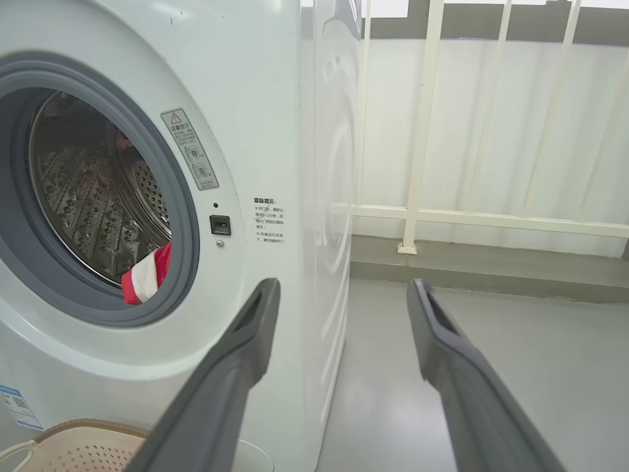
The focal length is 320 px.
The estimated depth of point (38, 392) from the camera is 55.5 cm.
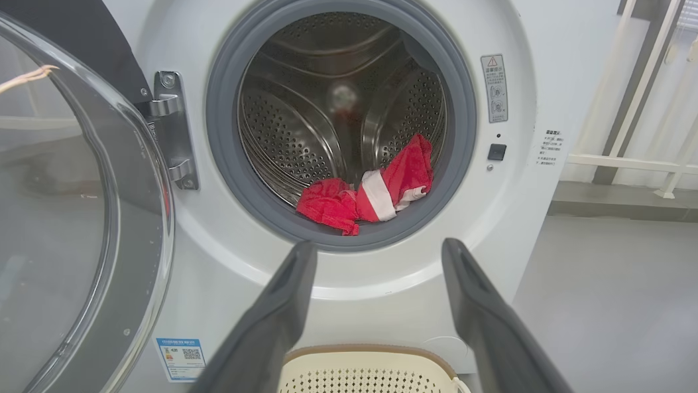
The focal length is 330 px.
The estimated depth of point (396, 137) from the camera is 80.4 cm.
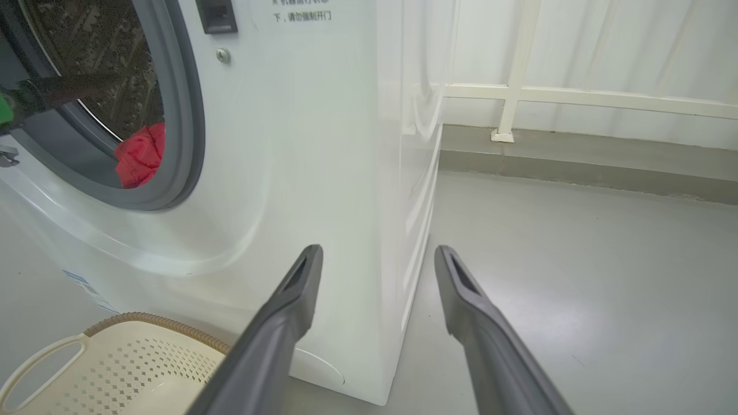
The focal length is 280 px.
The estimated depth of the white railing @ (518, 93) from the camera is 93.0 cm.
